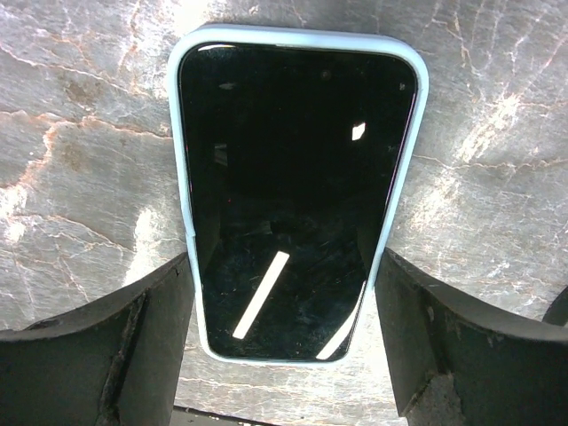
Can you estimate how wide the phone actually is (millimeters)? Leave out the unit.
Answer: 79
